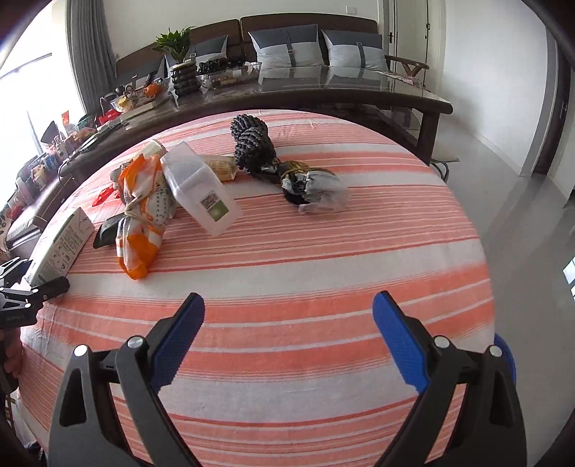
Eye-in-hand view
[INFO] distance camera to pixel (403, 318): 82 millimeters.
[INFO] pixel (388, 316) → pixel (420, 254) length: 90 millimeters.
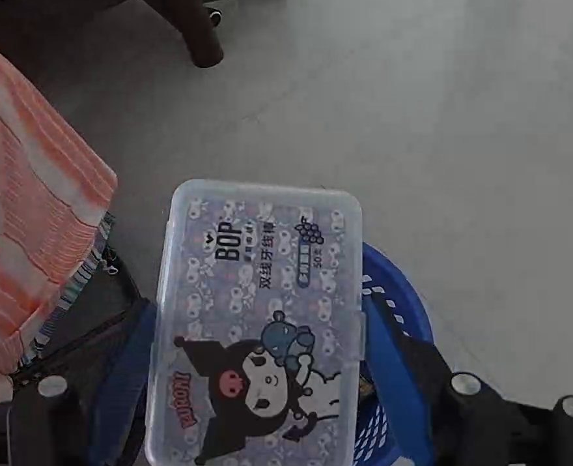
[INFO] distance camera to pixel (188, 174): 723 millimeters.
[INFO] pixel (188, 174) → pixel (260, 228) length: 639 millimeters.
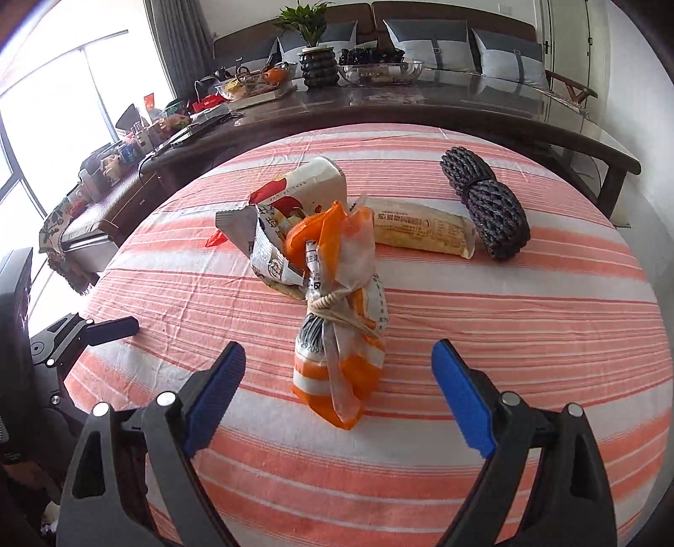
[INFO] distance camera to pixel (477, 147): 296 millimeters.
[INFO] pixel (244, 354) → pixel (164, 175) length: 687 millimeters.
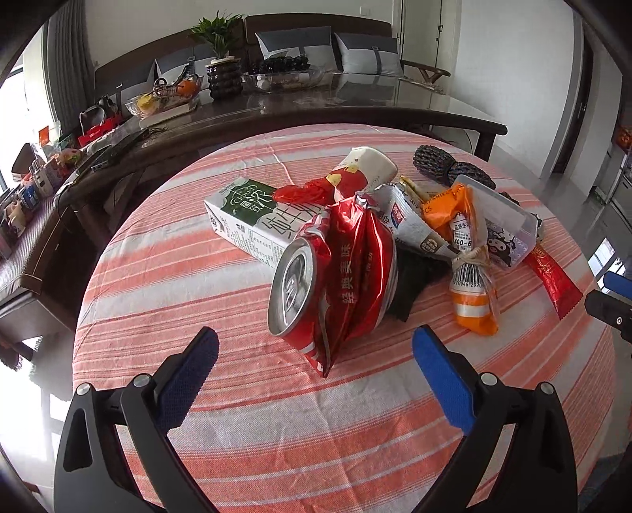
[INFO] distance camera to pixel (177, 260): 193 millimeters.
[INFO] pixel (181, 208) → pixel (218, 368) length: 194 millimeters.
